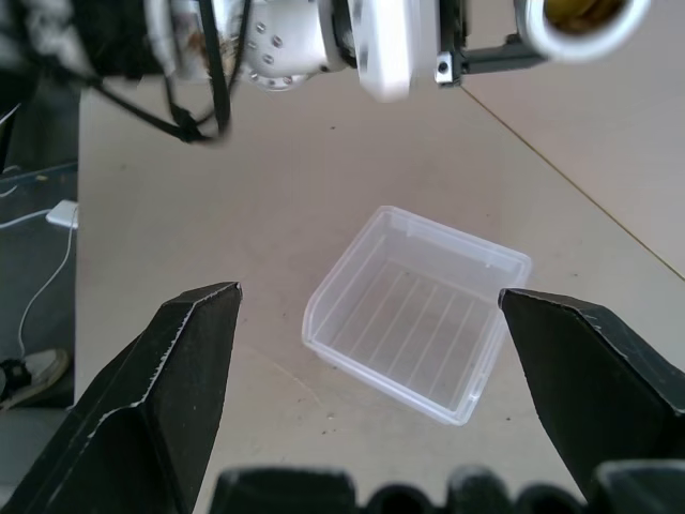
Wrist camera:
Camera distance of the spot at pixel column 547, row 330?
8 cm.
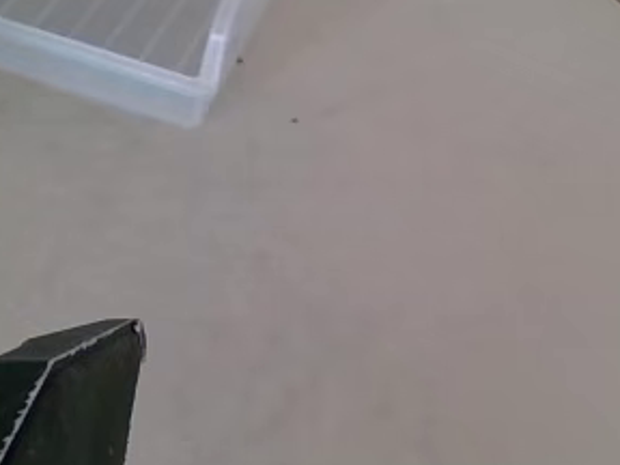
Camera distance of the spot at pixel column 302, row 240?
27 cm.
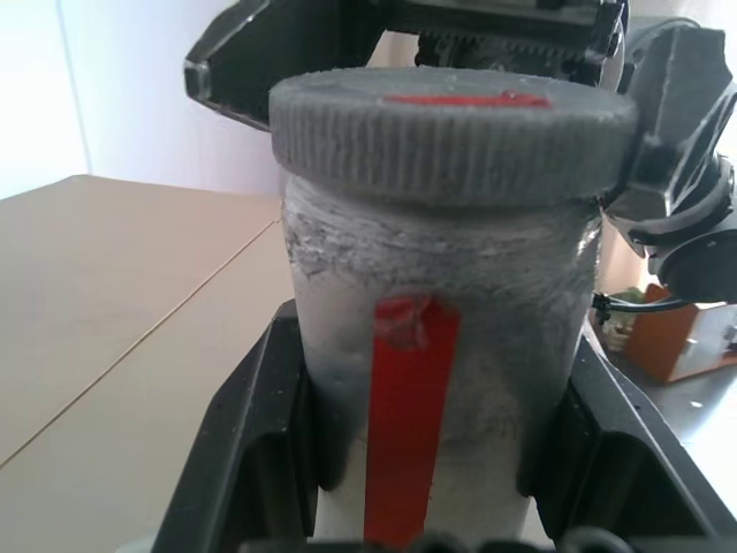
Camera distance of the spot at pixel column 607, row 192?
6 cm.
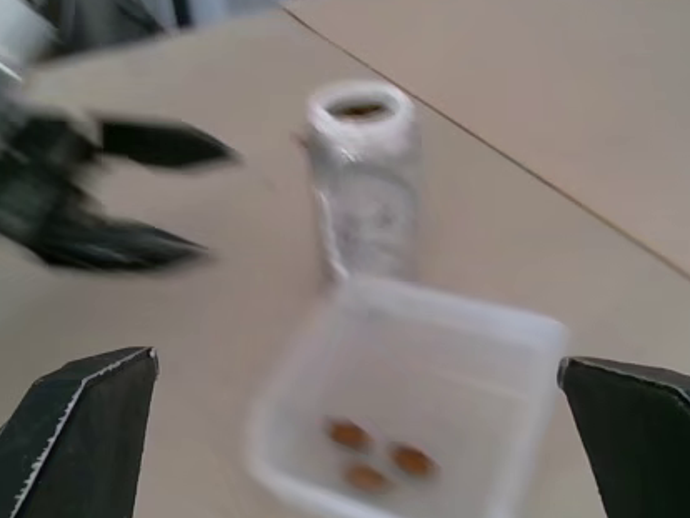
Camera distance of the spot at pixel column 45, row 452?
6 cm.
